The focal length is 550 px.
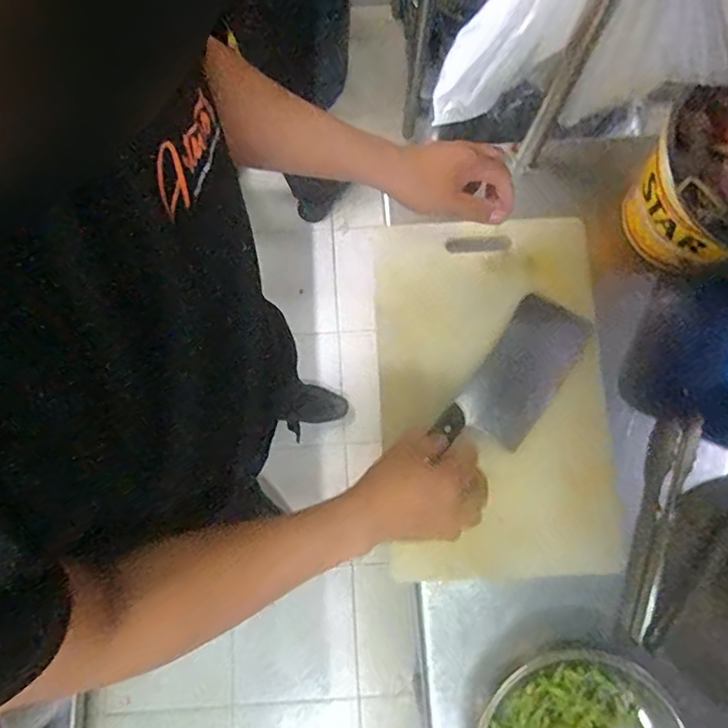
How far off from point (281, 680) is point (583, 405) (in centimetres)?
98.2

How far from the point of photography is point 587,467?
60.5cm

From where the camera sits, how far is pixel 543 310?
0.641 metres

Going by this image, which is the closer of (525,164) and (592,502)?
(592,502)

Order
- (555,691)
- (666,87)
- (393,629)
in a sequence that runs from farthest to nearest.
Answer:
1. (393,629)
2. (555,691)
3. (666,87)

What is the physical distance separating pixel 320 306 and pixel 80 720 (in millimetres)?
1054

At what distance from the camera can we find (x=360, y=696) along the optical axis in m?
1.262

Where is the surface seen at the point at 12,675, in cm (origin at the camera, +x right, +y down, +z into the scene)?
(-18.9, 16.7, 29.5)

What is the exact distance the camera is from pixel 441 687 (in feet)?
1.861

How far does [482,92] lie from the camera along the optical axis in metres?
0.507

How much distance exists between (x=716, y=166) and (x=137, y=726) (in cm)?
154.4

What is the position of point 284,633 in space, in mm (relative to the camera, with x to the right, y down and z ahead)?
(-180, 611, 1244)

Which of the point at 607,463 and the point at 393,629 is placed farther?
the point at 393,629

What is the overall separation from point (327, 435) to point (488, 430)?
76.6cm

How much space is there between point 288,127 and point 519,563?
48.8cm

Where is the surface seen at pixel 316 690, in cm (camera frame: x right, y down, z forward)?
(-10.6, 72.3, 121.5)

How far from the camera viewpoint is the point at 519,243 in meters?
0.647

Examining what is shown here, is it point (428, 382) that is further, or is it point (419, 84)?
point (419, 84)

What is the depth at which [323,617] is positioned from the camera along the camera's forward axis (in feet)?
4.119

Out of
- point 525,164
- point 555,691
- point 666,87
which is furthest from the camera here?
point 525,164

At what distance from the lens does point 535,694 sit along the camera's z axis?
54.0cm

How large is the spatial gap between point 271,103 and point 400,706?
4.108ft

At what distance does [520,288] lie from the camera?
0.648 meters
